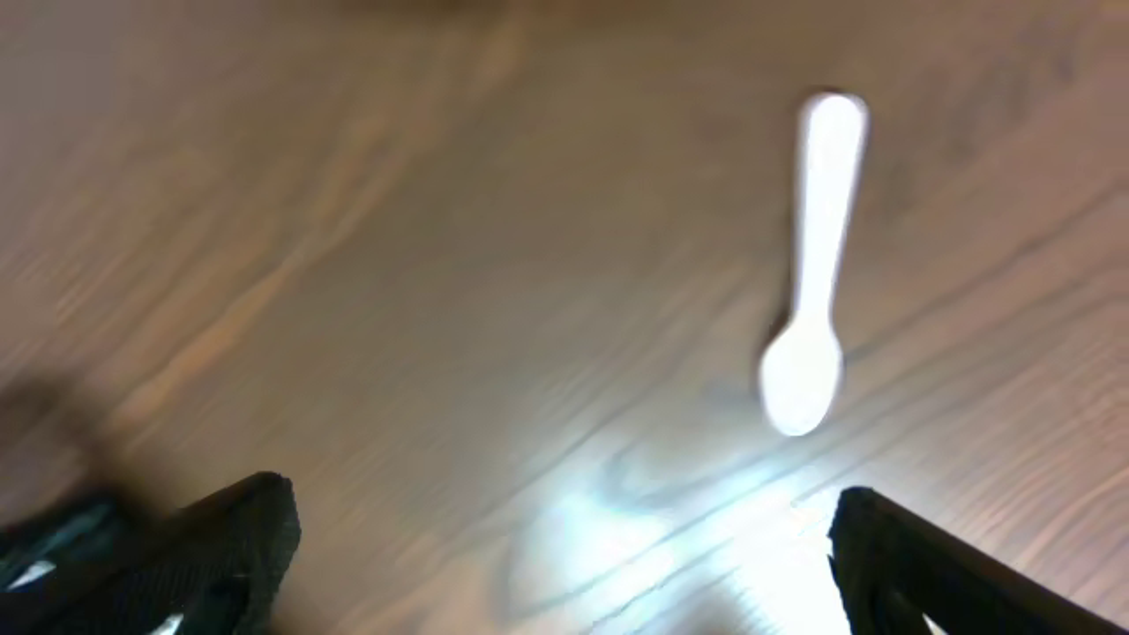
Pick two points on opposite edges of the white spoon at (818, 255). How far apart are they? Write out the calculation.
Actual span ≈ 16.3 cm
Edges: (790, 435), (845, 95)
Span in the image = √((845 - 790)² + (435 - 95)²) = 344 px
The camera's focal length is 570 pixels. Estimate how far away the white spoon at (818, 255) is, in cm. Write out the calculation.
Depth = focal length × actual span / span in the image = 570 × 16.3 / 344 = 27.0 cm
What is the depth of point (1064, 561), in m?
0.288
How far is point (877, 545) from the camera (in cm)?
8.3
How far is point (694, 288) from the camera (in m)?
0.282
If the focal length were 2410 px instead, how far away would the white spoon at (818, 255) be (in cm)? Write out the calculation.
Depth = focal length × actual span / span in the image = 2410 × 16.3 / 344 = 114.2 cm
